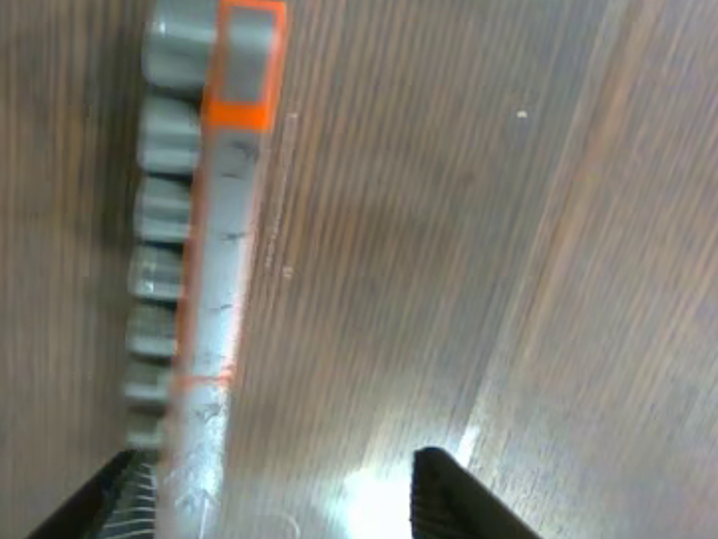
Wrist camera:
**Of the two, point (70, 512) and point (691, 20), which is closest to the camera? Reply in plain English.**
Of point (70, 512) and point (691, 20), the camera is closer to point (70, 512).

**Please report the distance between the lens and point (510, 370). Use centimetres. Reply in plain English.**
The camera sees point (510, 370) at a depth of 17.0 cm.

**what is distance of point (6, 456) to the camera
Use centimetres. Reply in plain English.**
The depth of point (6, 456) is 15.0 cm.

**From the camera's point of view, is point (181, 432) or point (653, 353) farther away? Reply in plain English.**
Between point (181, 432) and point (653, 353), the one that lies farther from the camera is point (653, 353).

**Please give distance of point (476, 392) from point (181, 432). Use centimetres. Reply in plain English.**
From point (476, 392) to point (181, 432) it is 7.5 cm.

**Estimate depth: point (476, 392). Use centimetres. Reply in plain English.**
In camera coordinates, point (476, 392) has a depth of 17.0 cm.

